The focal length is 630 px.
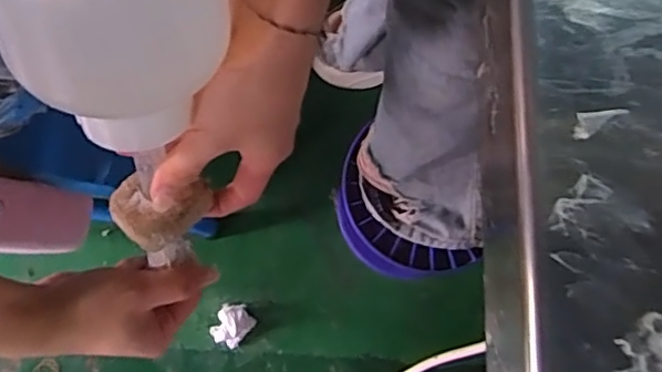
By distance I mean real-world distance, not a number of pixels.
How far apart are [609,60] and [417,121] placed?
396mm

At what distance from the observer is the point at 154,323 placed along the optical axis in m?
0.41

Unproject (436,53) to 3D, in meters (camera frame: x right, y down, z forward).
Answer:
(0.073, -0.092, 0.439)

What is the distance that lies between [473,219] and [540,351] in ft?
1.73

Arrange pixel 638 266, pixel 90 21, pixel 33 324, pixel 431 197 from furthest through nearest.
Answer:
pixel 431 197, pixel 33 324, pixel 90 21, pixel 638 266

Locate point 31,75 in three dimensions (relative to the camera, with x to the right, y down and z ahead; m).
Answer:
(-0.116, -0.043, 0.246)

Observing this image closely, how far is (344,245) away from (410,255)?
19.9 centimetres

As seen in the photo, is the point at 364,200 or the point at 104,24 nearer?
the point at 104,24

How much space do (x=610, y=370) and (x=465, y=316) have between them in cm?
72.4

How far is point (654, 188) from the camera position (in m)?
0.14

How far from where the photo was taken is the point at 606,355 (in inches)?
5.36

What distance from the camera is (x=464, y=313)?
83.7cm

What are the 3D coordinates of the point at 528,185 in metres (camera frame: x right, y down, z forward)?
(0.045, 0.000, 0.145)

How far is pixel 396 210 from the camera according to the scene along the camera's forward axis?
0.68m

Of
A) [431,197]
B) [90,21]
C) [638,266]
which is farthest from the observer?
[431,197]

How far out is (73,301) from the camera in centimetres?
38.3

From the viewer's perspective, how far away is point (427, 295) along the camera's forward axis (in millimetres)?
855

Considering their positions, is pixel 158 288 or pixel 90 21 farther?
pixel 158 288

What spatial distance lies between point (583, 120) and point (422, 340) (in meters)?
0.73

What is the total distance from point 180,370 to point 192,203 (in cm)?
54.5

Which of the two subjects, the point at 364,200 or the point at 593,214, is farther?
the point at 364,200

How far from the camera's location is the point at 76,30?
22.8cm

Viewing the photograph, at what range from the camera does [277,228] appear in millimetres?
871
